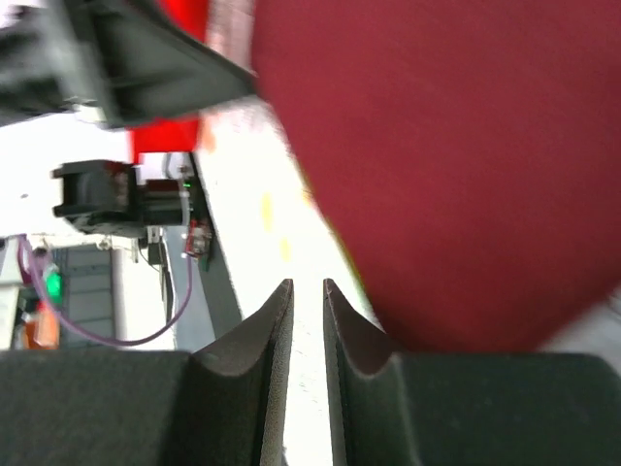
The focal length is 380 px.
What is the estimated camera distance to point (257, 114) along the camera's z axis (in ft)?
0.944

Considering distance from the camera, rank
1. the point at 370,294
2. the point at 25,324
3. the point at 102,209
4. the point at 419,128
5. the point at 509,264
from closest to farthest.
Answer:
1. the point at 509,264
2. the point at 419,128
3. the point at 370,294
4. the point at 102,209
5. the point at 25,324

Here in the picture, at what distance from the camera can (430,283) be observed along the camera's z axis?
0.446 ft

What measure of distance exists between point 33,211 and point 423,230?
432mm

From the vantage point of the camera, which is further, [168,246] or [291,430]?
[168,246]

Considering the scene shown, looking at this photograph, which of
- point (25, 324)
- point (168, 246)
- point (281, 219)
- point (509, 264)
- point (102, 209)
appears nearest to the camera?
point (509, 264)

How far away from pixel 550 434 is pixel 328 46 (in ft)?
0.602

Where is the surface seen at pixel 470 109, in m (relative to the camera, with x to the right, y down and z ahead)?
(0.048, -0.038, 0.113)

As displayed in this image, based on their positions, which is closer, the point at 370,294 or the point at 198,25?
the point at 370,294

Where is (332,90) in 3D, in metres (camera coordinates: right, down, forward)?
(0.010, -0.069, 0.179)

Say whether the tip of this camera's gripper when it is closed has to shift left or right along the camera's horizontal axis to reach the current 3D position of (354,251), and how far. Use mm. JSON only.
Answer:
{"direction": "right", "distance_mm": 21}

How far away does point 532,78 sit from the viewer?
0.095 metres

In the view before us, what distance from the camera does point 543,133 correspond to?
0.309 feet

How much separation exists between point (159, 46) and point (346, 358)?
0.218 m

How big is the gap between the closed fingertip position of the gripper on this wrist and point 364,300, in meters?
0.037

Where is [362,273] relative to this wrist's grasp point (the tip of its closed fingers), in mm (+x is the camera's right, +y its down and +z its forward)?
(24, -3, 19)

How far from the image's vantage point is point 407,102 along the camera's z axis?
13.7 centimetres

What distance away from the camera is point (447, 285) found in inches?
5.10

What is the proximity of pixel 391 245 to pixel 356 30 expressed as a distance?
0.298ft

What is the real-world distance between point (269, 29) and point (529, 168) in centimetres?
19.2

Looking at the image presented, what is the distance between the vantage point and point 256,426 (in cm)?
5.9

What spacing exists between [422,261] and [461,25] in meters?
0.076

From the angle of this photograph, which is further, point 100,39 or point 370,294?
point 100,39

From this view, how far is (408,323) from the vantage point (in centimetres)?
14.5

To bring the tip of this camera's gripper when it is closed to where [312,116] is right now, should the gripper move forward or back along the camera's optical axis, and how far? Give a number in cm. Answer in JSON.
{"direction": "forward", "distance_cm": 4.7}

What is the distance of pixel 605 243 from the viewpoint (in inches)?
3.29

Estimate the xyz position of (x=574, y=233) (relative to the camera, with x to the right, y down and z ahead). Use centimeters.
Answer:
(6.3, -0.1, 9.0)
